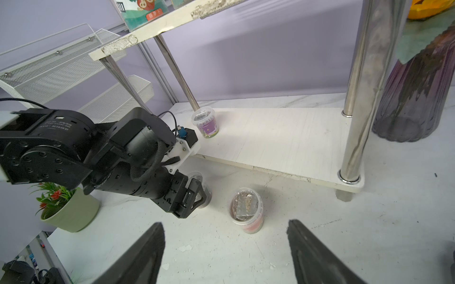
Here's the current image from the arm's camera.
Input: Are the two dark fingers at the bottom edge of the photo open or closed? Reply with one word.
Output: Open
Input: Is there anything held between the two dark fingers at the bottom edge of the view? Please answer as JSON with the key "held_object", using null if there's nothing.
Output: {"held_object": null}
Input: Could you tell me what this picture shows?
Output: A black robot arm reaches over a white surface beside a white shelf with metal posts, with a few small containers and a potted plant nearby.
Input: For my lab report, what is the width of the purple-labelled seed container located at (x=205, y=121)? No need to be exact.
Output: 6 cm
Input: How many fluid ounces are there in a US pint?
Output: 16 fluid ounces
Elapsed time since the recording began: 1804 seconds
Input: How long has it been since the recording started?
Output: It has been 1804 seconds since the recording started.
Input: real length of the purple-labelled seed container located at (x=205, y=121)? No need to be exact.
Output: 9 cm
